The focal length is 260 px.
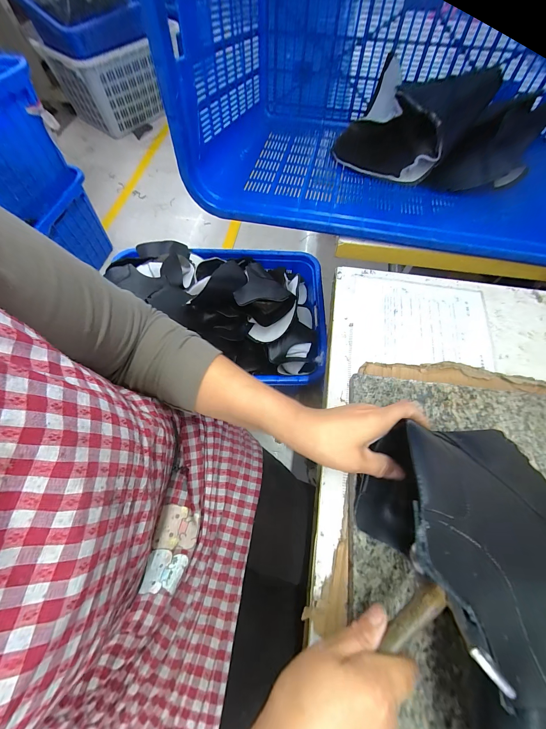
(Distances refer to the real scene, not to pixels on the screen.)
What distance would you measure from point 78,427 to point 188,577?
303mm

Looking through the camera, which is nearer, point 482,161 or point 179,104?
point 179,104

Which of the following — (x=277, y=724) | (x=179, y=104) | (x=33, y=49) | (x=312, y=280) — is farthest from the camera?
(x=33, y=49)

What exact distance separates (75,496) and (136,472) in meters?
0.059

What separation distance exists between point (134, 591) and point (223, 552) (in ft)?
0.412

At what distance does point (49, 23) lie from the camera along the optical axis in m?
1.521

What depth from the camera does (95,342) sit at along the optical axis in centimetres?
23.6

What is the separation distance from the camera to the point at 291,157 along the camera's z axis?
61.2cm

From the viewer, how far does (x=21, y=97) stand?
0.902 metres

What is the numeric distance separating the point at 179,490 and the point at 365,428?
0.255m

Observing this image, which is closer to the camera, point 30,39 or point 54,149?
point 54,149

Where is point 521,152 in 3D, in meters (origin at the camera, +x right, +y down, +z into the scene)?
(0.502, -0.428, 0.535)

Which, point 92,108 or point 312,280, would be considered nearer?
point 312,280

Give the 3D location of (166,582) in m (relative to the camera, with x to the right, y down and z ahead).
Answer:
(-0.130, 0.266, 0.323)

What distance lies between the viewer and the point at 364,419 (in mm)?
262

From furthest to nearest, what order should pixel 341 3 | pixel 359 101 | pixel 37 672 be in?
pixel 359 101 → pixel 341 3 → pixel 37 672

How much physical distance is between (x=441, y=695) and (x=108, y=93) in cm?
286.8

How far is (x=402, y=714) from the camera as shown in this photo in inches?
9.10

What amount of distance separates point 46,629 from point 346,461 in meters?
0.231

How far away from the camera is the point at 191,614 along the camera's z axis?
33.2 cm

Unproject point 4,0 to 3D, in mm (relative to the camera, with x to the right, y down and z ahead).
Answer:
(-1538, -2081, 1514)

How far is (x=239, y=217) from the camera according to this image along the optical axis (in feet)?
1.702

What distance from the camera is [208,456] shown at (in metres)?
0.399
